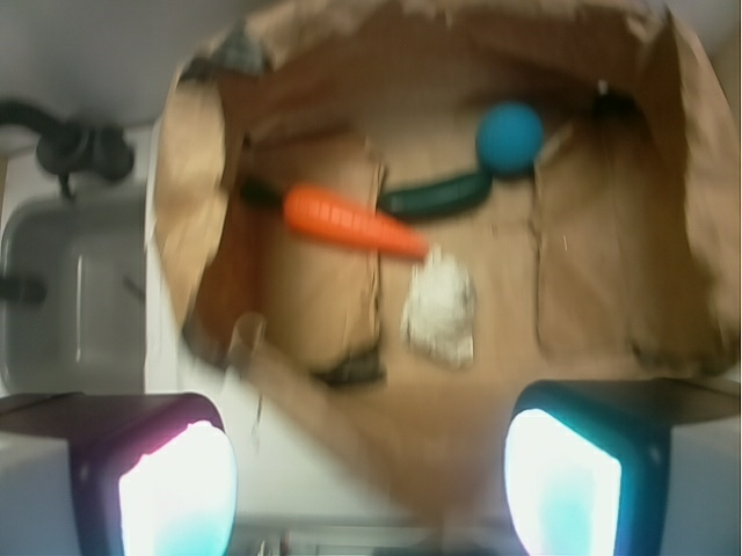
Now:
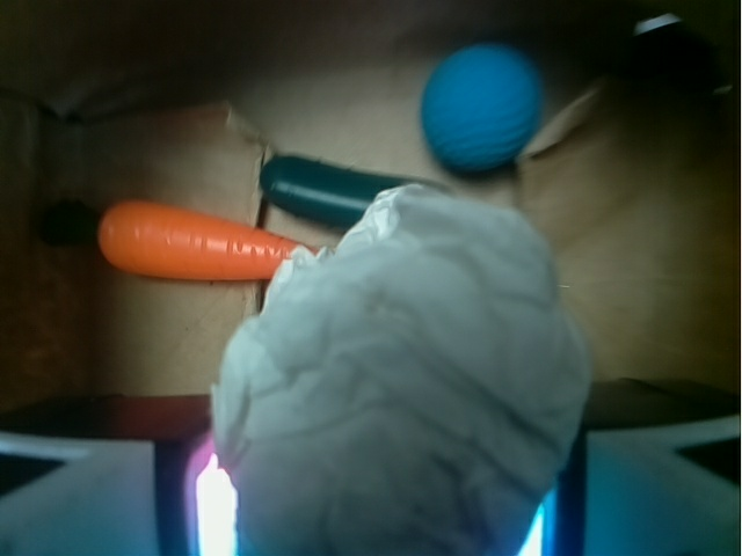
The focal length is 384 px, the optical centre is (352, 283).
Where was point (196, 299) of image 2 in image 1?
[333, 256]
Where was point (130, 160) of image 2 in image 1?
[289, 170]
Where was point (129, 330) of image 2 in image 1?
[285, 279]
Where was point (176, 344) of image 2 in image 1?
[318, 286]
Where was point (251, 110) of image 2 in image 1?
[368, 141]
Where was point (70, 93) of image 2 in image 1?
[261, 126]
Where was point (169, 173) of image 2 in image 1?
[317, 178]
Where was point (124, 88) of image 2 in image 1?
[289, 126]
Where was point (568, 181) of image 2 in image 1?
[563, 179]
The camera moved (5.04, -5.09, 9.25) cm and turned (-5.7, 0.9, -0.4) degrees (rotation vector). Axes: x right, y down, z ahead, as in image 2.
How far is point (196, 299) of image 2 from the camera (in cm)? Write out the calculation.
In image 1: (333, 256)
Lens distortion: small
Corrected for the turn = (333, 256) rotated by (5.7, -0.9, 0.4) degrees = (327, 217)
Shift in x = 327 - 196 = 131 px
Pixels from centre = 327 - 352 = -25 px
Depth = (focal length * move right - pixels from centre * move ahead) / shift = (384 * 5.04 - (-25) * 9.25) / 131 = (1935.36 - (-231.25)) / 131 = 2166.61 / 131 = 16.5 cm
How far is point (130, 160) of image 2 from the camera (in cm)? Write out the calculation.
In image 1: (289, 170)
Lens distortion: too large to triangulate
Depth by eye ≈ 16.2 cm
